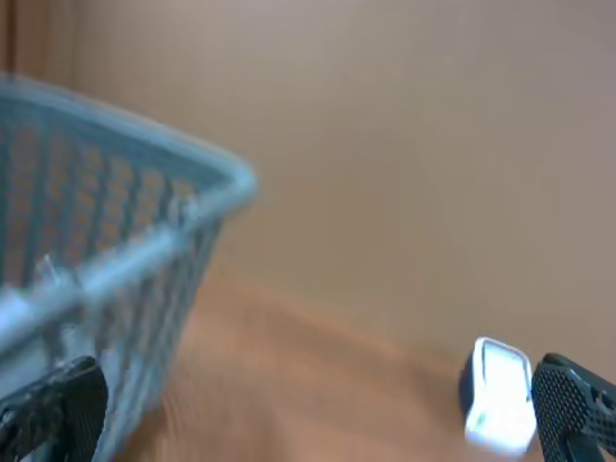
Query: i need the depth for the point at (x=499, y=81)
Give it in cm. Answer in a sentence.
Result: In this image, the depth of the point at (x=499, y=81) is roughly 57.1 centimeters.
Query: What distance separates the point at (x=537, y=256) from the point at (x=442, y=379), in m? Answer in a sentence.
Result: Measured point to point, the point at (x=537, y=256) and the point at (x=442, y=379) are 0.248 meters apart.
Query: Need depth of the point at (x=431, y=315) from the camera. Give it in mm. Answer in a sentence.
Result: The camera sees the point at (x=431, y=315) at a depth of 705 millimeters.
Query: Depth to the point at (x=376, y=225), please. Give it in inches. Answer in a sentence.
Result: Relative to the camera, the point at (x=376, y=225) sits at a depth of 26.6 inches.
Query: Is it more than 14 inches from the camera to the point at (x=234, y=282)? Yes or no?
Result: yes
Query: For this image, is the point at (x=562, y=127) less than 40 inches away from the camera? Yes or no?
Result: yes
